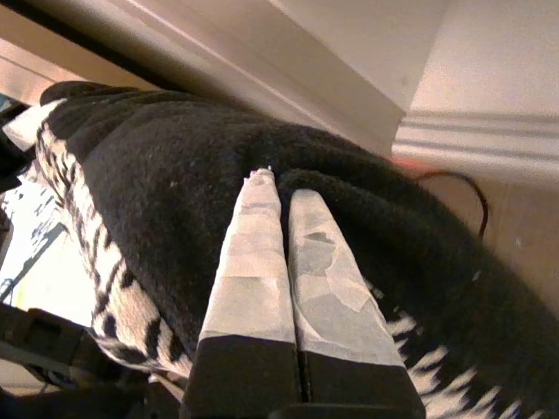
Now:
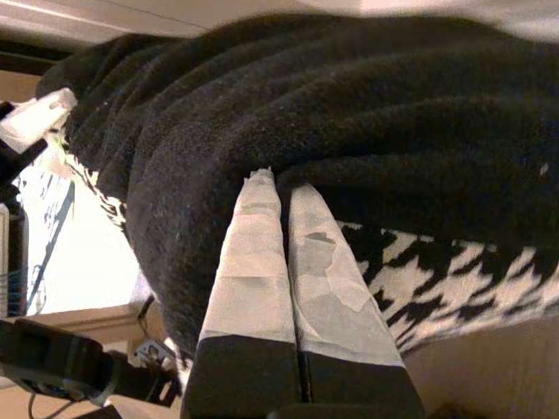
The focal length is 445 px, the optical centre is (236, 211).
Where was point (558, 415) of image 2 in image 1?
out of view
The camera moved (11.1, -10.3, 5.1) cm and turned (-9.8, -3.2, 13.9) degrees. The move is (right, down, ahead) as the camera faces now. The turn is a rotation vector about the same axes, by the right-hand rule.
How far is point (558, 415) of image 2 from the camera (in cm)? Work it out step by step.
Match in image 1: out of view, so can't triangulate
Depth ≈ 63.2 cm
